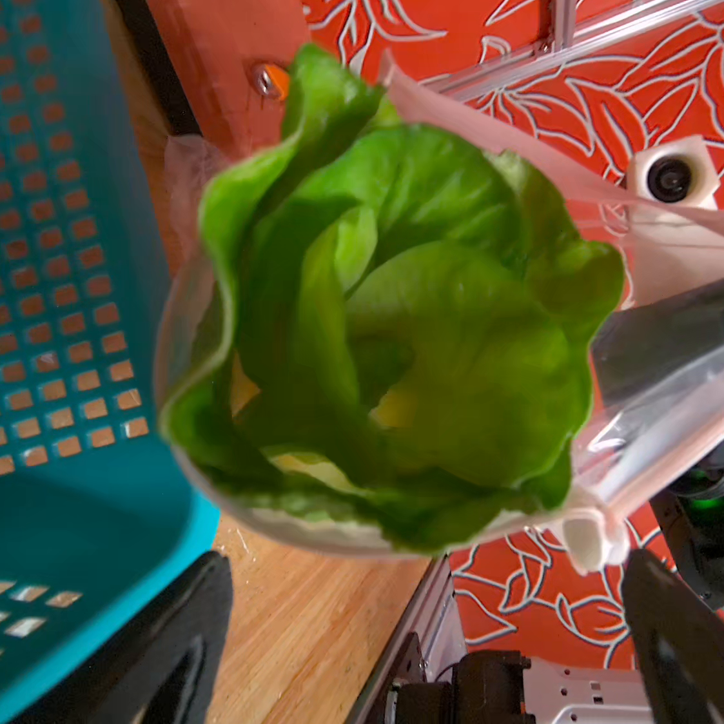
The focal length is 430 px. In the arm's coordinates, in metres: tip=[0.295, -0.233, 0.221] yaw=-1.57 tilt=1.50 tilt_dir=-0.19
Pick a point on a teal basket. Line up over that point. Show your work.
Teal basket: pixel (2, 507)
Where the gripper would land: (62, 638)
Offset right in the picture ≈ -0.008 m
Offset up in the picture ≈ 0.044 m
Picture right, in the arm's axes = (cos(yaw), sin(yaw)) = (cos(-1.57), sin(-1.57)) = (0.001, -1.000)
Picture up, in the arm's axes = (-sin(yaw), cos(yaw)) = (1.000, 0.001)
Move = offset right × picture right + offset up × picture up = -0.008 × (0.001, -1.000) + 0.044 × (1.000, 0.001) = (0.044, 0.008) m
Target = tip + move = (0.295, -0.233) + (0.044, 0.008) = (0.339, -0.225) m
Distance to move = √(0.044² + 0.008²) = 0.045 m
Lined up before moving (within 0.02 m)? 0.045 ≥ 0.02, so no
